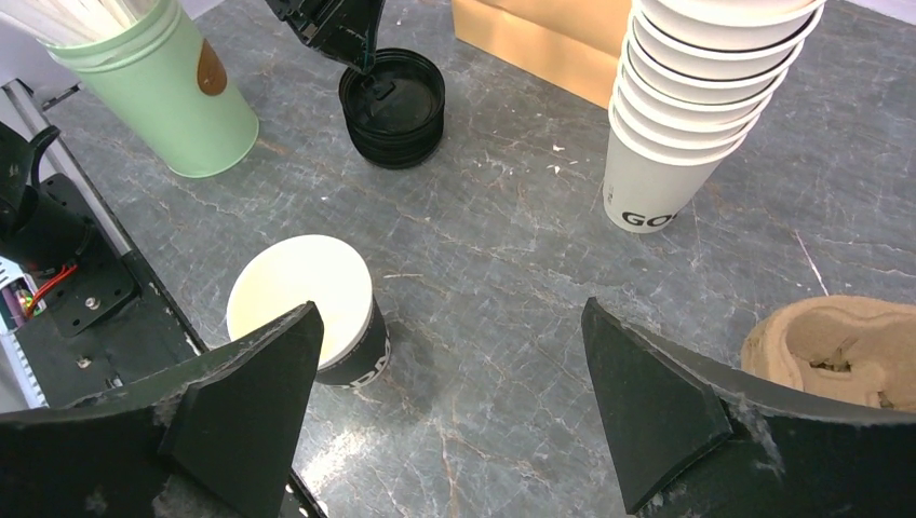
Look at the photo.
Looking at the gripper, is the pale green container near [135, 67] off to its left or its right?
Hmm, left.
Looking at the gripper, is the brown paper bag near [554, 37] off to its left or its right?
Hmm, right.
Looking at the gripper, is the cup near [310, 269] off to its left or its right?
Hmm, left.
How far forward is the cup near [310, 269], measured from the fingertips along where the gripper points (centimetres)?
The cup near [310, 269]: 9.8 centimetres.
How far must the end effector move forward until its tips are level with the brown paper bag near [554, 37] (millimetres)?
360 millimetres from the fingertips.
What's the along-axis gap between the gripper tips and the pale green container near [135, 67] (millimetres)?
Still 271 millimetres.
